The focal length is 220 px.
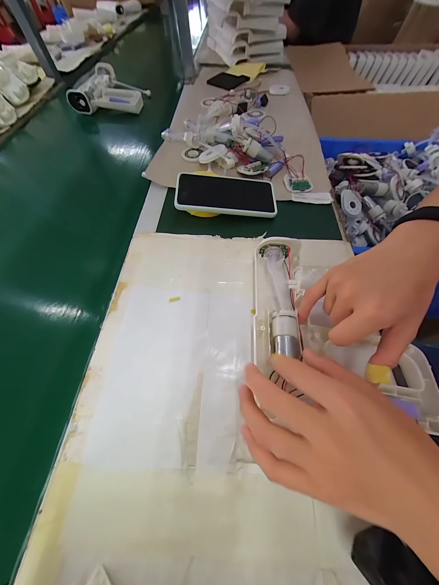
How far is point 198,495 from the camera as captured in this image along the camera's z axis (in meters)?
0.202

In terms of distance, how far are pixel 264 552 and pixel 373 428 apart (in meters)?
0.143

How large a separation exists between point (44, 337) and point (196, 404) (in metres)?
0.694

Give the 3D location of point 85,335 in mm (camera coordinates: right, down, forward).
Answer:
(-450, 139, 767)

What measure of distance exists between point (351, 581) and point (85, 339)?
79.7cm

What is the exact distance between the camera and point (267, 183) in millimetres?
377

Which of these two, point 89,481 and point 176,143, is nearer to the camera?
point 89,481

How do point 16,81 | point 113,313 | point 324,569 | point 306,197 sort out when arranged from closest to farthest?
point 324,569, point 113,313, point 306,197, point 16,81

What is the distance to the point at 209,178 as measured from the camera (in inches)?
14.63

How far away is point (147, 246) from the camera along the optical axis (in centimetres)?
33.6

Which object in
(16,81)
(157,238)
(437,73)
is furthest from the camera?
(437,73)

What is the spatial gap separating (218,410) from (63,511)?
14.8cm

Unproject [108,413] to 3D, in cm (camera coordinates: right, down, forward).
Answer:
(-11.0, 11.8, 22.9)

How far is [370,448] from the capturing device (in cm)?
13.2

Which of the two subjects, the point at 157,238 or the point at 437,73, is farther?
the point at 437,73

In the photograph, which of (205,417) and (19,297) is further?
(19,297)

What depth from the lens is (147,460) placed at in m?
0.211

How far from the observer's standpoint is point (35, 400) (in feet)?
2.051

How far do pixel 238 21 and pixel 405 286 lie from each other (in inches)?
35.25

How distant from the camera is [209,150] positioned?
1.374 feet

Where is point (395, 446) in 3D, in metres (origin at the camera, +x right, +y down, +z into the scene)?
(0.104, 0.089, 0.133)

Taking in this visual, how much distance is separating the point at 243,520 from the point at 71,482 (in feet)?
0.500

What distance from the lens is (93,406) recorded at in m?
0.234
